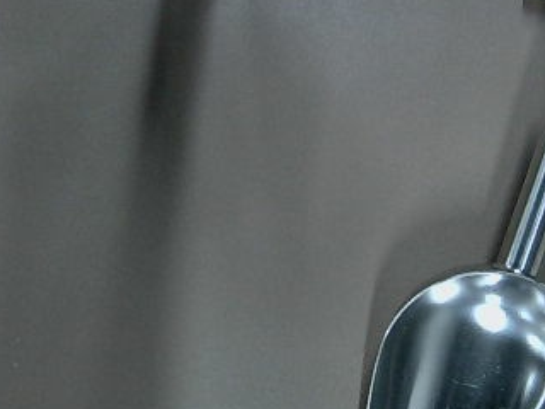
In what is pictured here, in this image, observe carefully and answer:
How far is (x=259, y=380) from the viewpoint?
0.38 metres

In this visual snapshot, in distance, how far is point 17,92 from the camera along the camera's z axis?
0.38 m

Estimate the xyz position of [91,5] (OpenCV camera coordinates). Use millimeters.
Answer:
(-88, -97, 383)

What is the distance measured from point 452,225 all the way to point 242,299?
108 millimetres

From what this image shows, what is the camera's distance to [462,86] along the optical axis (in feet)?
1.26

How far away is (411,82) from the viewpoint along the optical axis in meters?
0.38

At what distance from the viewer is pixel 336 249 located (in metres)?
0.38

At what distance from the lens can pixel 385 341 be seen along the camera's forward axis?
348 millimetres

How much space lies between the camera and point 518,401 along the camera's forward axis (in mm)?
350

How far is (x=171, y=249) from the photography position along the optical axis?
0.38m

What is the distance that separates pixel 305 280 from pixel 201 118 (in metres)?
0.09

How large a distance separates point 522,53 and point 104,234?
8.74 inches

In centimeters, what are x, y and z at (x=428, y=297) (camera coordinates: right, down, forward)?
(6.7, 4.0, 34.0)

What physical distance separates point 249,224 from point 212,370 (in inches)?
2.85

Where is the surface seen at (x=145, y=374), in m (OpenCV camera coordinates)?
(-0.061, 0.081, 0.378)

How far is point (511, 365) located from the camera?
1.141 ft

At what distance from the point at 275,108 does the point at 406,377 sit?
0.462ft

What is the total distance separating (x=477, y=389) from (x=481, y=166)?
4.20 inches
